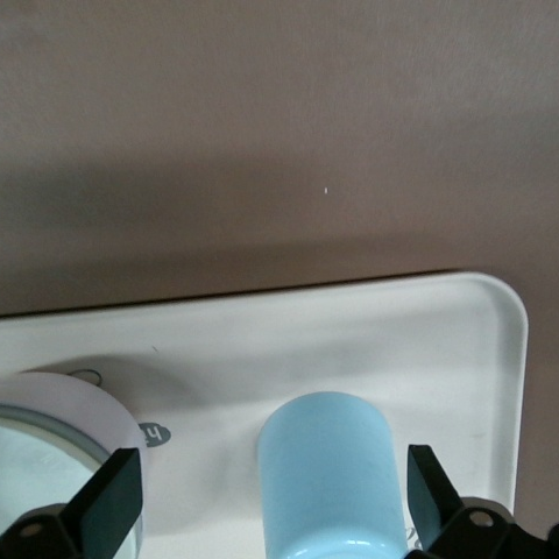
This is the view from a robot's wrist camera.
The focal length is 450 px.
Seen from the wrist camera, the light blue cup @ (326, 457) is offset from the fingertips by 0.02 meters to the right.
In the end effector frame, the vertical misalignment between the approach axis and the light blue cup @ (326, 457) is 0.02 meters down.
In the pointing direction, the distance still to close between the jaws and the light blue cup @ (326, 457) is 0.04 meters.
